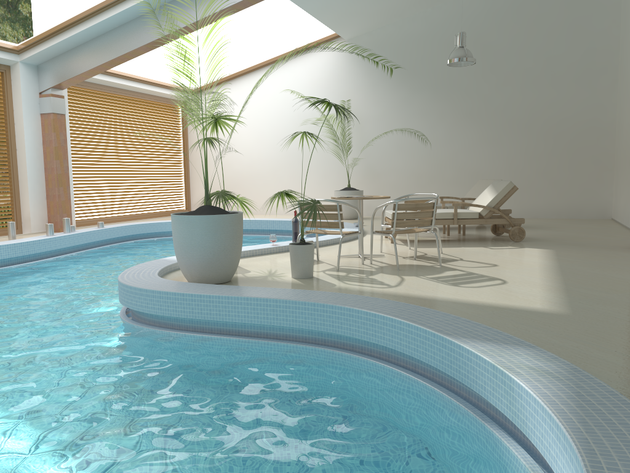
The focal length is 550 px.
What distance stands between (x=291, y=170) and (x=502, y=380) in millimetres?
11565

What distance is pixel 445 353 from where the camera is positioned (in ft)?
9.87

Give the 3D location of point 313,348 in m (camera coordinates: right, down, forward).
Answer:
(-0.01, 0.80, 3.91)

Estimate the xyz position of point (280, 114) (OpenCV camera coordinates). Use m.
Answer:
(-0.87, -3.05, 13.68)

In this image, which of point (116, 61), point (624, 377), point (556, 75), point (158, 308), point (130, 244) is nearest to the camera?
point (624, 377)

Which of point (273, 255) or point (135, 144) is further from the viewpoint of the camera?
point (135, 144)

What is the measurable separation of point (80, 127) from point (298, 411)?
10.5 m

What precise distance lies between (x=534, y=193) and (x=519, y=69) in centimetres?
265

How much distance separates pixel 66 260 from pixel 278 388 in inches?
249

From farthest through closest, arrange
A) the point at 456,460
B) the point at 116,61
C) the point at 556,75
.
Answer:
the point at 556,75 > the point at 116,61 > the point at 456,460

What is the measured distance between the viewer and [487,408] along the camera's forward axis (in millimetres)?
2835

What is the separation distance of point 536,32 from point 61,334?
10854mm

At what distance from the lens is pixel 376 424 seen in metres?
2.70

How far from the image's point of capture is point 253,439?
8.42 feet

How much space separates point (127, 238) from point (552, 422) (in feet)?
32.8

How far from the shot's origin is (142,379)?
132 inches

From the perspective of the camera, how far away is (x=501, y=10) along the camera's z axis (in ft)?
37.9

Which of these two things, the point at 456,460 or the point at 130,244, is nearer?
the point at 456,460

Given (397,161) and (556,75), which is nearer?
(556,75)

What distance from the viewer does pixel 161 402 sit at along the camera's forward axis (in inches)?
118

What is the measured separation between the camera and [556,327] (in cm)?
342

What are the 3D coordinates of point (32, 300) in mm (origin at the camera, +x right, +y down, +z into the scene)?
(-2906, 661, 5609)

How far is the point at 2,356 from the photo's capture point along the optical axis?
3.84 metres
